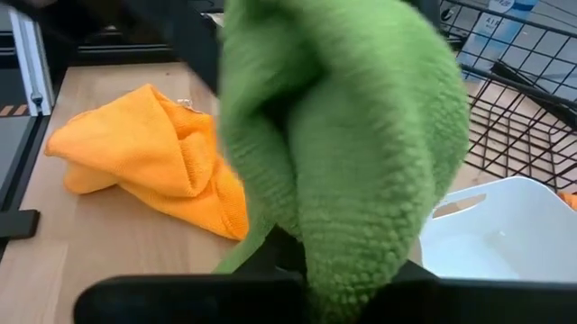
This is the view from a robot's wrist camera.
greater camera distance (pixel column 268, row 112, pixel column 489, row 33): Pixel column 489, row 33.
sensor-to-pixel column 334, row 247 distance: 6.2 centimeters.
depth to pixel column 220, row 197: 27.3 centimeters.
pixel column 9, row 35 camera distance: 38.3 centimeters.
pixel column 429, row 120 camera distance: 6.6 centimeters.
3D distance between pixel column 489, row 33 and pixel column 429, row 120: 53.2 centimeters.
pixel column 477, row 93 distance from lens: 48.6 centimeters.
